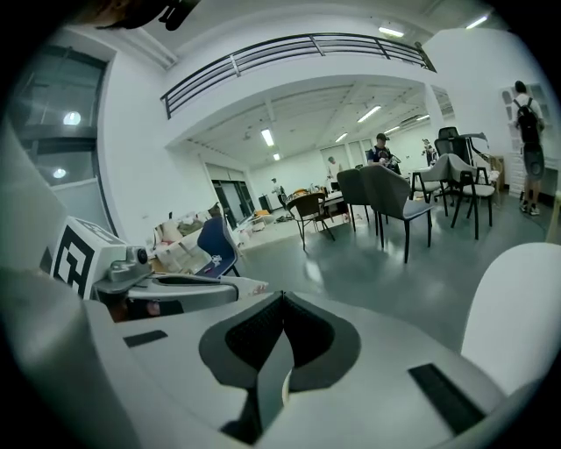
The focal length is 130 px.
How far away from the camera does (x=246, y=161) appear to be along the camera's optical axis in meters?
5.222

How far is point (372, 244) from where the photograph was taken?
132.6cm

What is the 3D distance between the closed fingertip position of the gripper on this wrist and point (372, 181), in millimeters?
1131

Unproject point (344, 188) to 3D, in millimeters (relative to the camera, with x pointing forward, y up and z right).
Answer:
(1452, 426, 734)

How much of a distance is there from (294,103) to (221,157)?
9.166 feet

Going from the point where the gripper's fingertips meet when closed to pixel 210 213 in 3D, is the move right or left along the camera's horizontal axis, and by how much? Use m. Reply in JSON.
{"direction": "left", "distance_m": 1.069}

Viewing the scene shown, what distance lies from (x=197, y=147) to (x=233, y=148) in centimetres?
135.1

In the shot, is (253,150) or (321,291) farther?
(253,150)

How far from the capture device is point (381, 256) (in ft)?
3.570

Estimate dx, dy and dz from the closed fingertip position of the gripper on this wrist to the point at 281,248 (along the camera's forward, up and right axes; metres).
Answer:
(1.979, -0.327, -0.011)

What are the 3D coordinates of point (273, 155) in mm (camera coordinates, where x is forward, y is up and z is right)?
(5008, 2825, -368)

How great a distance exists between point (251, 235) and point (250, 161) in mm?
3225

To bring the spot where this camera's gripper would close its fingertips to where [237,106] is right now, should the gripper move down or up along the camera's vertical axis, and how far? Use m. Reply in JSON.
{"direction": "up", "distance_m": 2.016}

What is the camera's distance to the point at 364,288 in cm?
86.8

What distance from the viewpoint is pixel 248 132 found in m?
3.135

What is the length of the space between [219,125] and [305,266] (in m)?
3.244

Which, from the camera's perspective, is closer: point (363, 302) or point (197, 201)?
point (363, 302)

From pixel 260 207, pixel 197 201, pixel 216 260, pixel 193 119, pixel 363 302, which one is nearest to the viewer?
pixel 363 302

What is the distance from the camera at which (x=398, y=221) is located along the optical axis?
4.950ft

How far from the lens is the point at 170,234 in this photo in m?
1.230

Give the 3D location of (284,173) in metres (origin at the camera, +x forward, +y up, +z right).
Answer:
(5.284, 2.158, 0.062)

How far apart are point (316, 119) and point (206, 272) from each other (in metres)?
4.663

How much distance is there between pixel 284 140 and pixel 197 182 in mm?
3440

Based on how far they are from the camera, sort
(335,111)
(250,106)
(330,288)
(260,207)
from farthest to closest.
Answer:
(260,207) → (335,111) → (250,106) → (330,288)

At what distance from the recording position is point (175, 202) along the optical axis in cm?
193.8

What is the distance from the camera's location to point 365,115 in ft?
9.697

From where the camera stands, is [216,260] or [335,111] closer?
[216,260]
